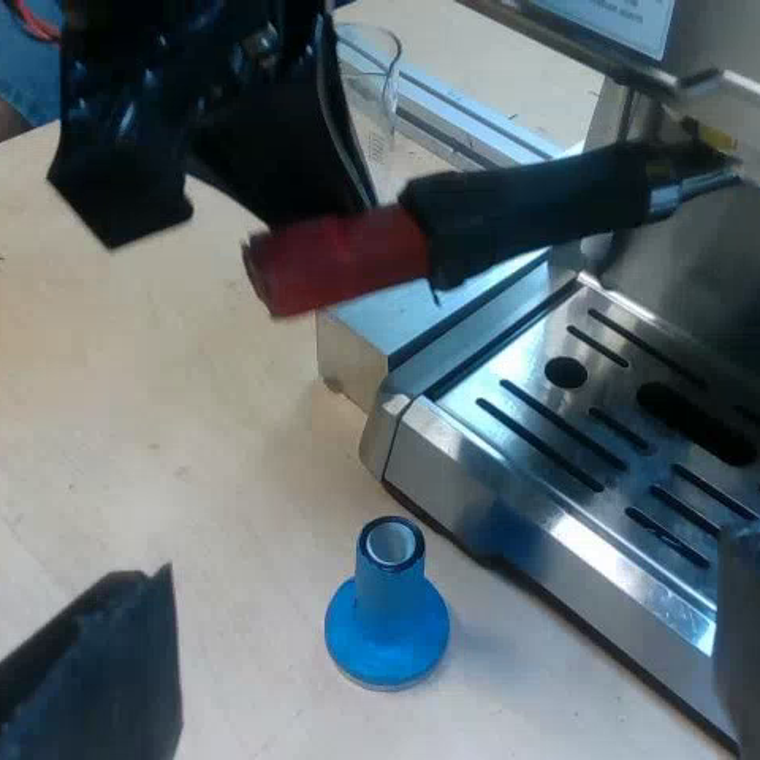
Which is farther out, the pale wooden counter at column 97, row 396 or the blue tamper at column 385, row 611? Answer: The pale wooden counter
Could you tell me the width of the blue tamper at column 385, row 611 in centimetres? Answer: 5 centimeters
what is distance of the slotted drip tray at column 651, row 428 to the camera
Report lengths in centimetres. Answer: 41 centimeters
In three-dimensional space, how far apart are the slotted drip tray at column 651, row 428 and the pale wooden counter at column 97, row 396 in centimetres? Answer: 27 centimeters
